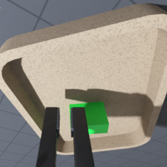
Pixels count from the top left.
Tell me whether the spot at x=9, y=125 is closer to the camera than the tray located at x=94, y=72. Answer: no
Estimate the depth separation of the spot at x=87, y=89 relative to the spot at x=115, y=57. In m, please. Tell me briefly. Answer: Roughly 0.023 m.
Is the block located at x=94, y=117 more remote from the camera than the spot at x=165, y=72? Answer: yes
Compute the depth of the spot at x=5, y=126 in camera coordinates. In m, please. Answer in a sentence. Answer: The depth is 0.183 m.
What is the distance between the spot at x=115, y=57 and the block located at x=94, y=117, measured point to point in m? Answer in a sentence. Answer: I'd say 0.062 m.
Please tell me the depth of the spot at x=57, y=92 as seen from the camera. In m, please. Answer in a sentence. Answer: The camera is 0.142 m from the spot at x=57, y=92.
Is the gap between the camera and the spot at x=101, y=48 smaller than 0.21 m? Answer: yes
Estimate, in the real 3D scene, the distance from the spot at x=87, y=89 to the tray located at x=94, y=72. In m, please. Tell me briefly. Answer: Best guess: 0.021 m.
